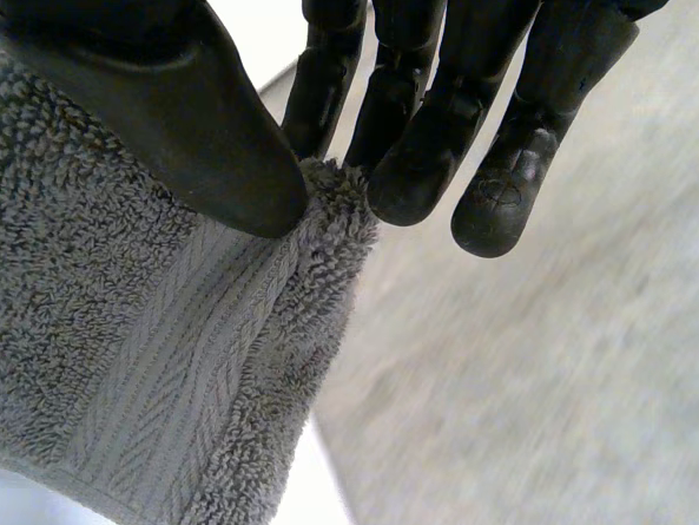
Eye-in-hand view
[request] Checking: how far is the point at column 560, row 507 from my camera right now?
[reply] Around 47.0 centimetres
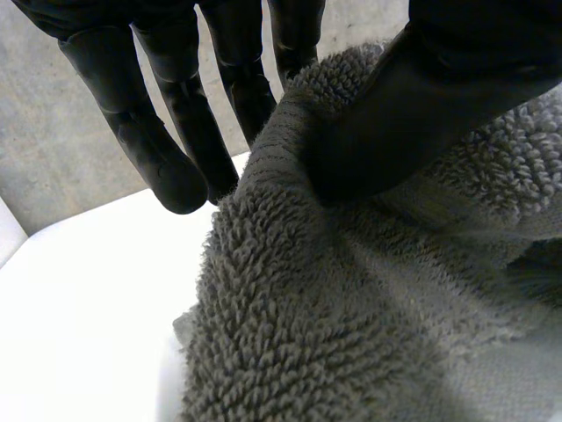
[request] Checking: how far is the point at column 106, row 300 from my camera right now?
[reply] Around 35.3 centimetres
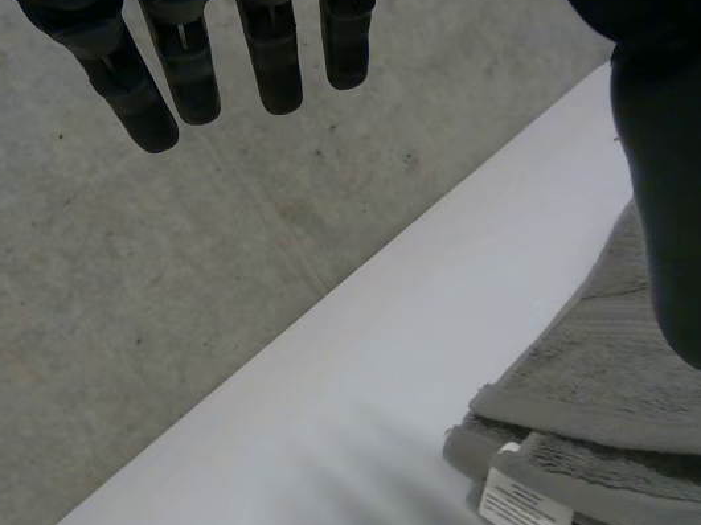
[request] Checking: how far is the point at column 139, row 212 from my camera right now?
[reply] Around 57.7 centimetres
